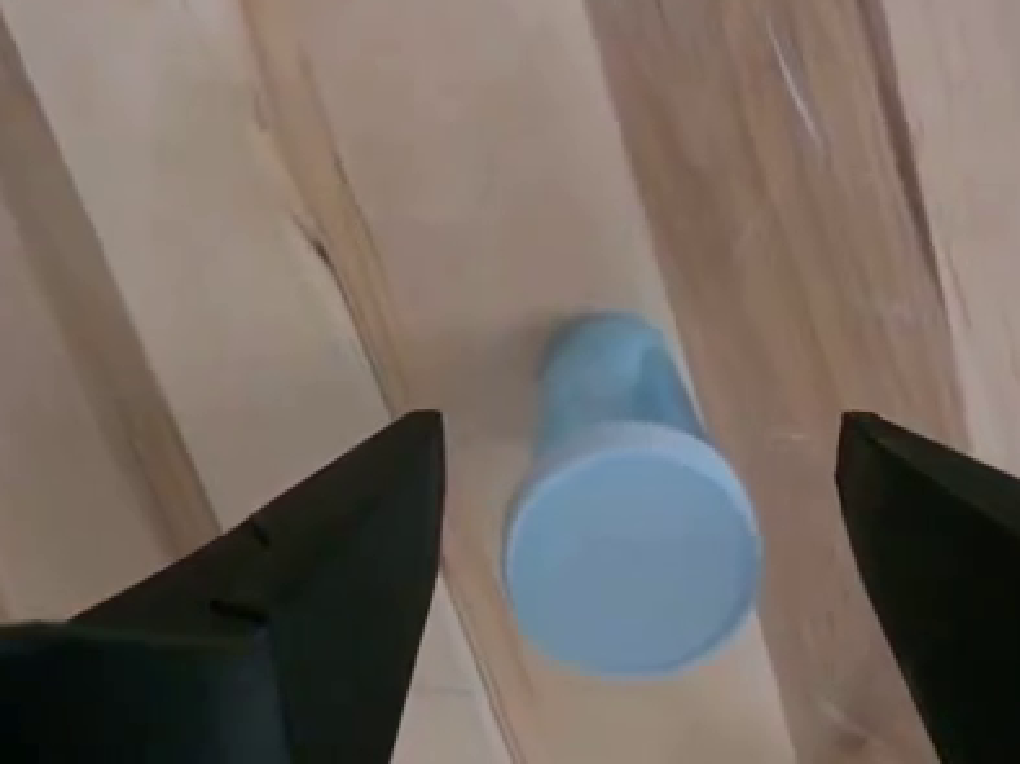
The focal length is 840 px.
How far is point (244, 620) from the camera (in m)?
0.058
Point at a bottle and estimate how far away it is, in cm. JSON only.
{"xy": [630, 545], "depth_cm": 8.6}
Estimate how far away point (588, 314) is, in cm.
13.9
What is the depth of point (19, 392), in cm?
14.2
